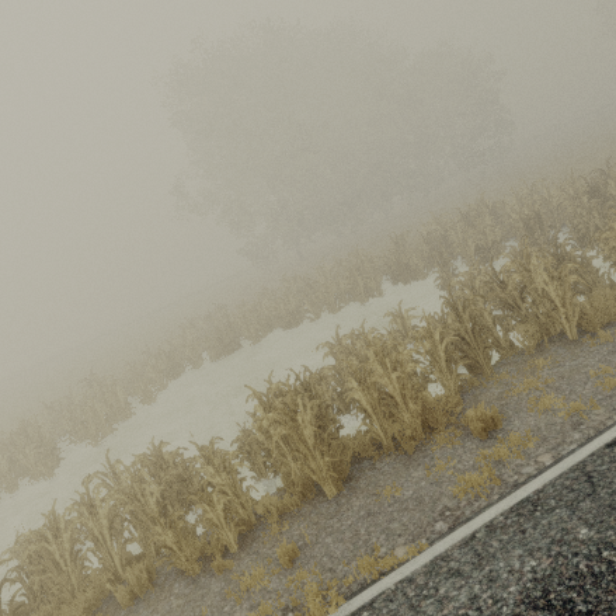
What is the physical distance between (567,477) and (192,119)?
33.2 m

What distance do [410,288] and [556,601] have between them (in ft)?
51.0

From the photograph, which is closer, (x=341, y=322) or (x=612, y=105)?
(x=341, y=322)

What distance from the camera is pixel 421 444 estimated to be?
748 cm

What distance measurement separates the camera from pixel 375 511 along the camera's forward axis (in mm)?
6357

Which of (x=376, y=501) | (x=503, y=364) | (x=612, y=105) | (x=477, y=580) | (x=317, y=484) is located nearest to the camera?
(x=477, y=580)

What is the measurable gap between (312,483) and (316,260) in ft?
95.5

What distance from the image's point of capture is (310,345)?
719 inches

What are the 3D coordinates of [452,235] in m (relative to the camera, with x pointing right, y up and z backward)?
(5.91, 2.95, -18.79)

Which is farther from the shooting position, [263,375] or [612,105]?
[612,105]

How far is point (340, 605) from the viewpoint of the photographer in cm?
491

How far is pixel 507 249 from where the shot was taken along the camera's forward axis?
18.2 meters

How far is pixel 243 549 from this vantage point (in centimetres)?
671

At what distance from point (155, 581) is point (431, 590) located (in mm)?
4561

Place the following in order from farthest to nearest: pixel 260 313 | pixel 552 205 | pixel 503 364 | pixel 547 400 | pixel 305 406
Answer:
pixel 260 313
pixel 552 205
pixel 503 364
pixel 305 406
pixel 547 400

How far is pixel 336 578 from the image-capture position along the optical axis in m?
5.33

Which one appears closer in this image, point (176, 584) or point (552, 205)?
point (176, 584)

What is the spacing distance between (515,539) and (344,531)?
7.72ft
